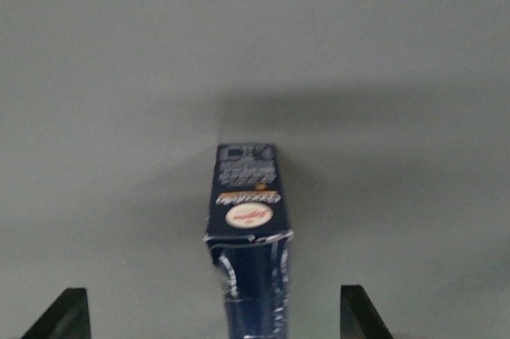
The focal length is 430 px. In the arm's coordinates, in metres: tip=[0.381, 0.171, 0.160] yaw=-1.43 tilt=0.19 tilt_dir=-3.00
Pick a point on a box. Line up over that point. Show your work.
Box: pixel (253, 266)
Going straight down, the gripper lands at: (218, 202)
Gap right in the image ≈ 0.018 m
Gap up in the image ≈ -0.022 m
Image right, in the arm's axes = (cos(yaw), sin(yaw)) = (cos(-1.43), sin(-1.43)) = (0.140, -0.990)
Image up, in the arm's axes = (-sin(yaw), cos(yaw)) = (0.990, 0.140)
Move = gap right · image right + gap up · image up = 0.018 · (0.140, -0.990) + (-0.022) · (0.990, 0.140) = (-0.019, -0.021) m
Target = tip + move = (0.381, 0.171) + (-0.019, -0.021) = (0.362, 0.150) m
Distance to move = √((-0.019)² + (-0.021)²) = 0.028 m
Lined up to begin with (within 0.02 m)? 0.028 ≥ 0.02, so no
